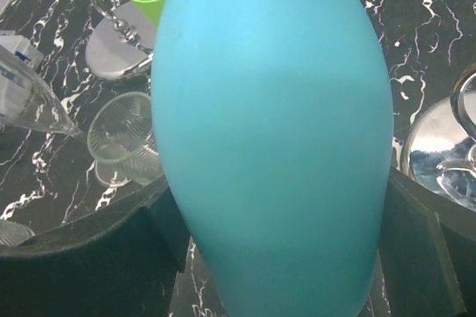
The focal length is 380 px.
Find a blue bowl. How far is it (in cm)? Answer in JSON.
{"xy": [272, 117], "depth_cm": 8.2}
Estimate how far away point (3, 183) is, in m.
0.48
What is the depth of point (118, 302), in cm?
7.8
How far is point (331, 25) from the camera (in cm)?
8.4
